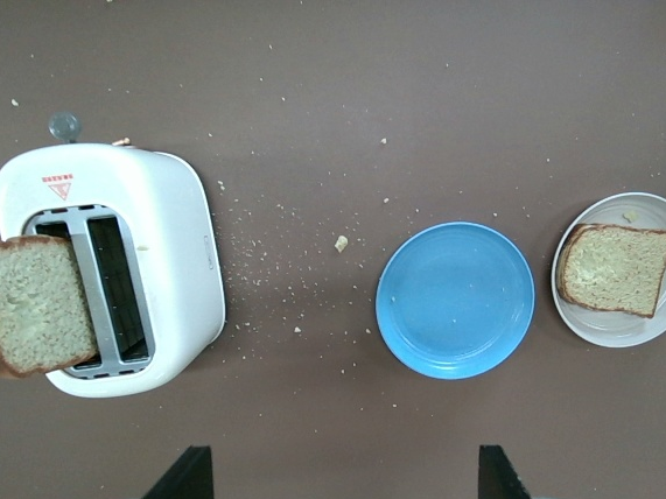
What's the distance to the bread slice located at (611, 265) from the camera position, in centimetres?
56.3 centimetres
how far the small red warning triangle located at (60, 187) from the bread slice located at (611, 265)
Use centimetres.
59.0 centimetres
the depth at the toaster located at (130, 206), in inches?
14.7 inches
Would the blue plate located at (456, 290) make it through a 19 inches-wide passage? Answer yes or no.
yes
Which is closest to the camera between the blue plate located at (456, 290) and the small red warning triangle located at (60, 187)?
the small red warning triangle
